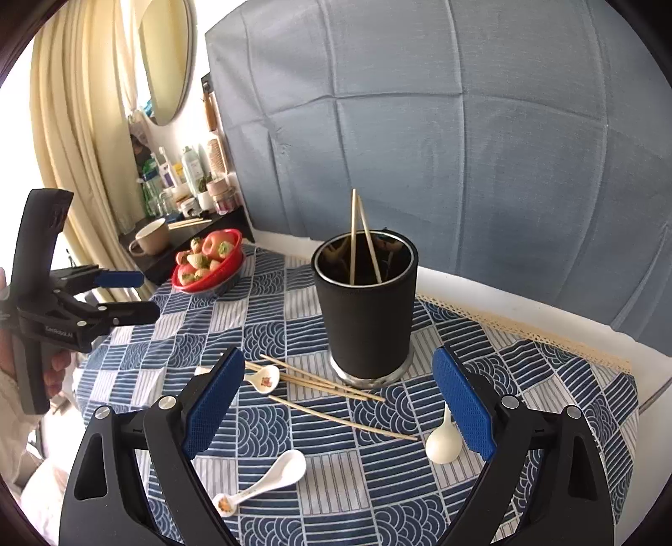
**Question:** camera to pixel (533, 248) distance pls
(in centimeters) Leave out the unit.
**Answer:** 30.7

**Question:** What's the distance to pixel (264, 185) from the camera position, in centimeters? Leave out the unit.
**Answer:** 59.6

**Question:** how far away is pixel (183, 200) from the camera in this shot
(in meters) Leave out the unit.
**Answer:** 0.756

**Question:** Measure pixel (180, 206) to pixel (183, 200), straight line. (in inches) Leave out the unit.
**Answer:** 0.9

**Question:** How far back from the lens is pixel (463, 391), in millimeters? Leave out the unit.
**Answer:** 80

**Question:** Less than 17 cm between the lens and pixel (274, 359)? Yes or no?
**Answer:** No

